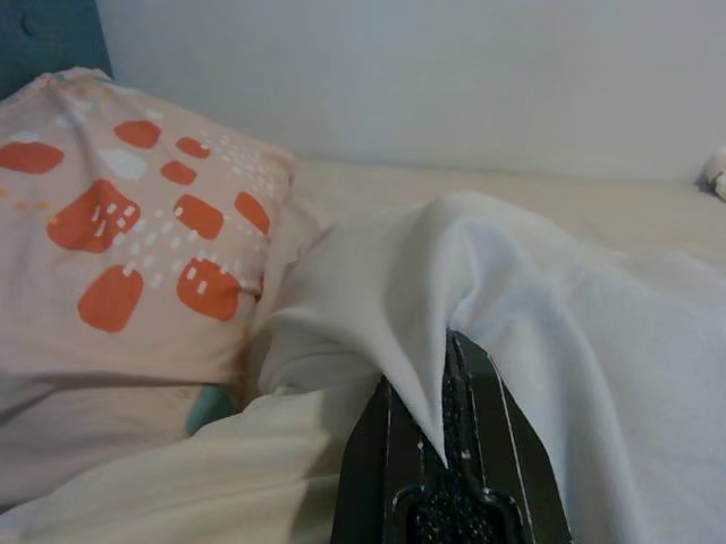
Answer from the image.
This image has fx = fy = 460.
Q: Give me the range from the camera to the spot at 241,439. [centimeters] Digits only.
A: 10.4
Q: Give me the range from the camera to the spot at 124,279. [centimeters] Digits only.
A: 37.6
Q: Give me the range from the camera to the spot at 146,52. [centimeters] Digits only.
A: 81.3
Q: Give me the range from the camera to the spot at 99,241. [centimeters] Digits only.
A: 38.6
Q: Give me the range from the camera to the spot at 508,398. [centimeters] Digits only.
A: 8.1
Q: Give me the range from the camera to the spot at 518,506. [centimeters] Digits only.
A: 6.4
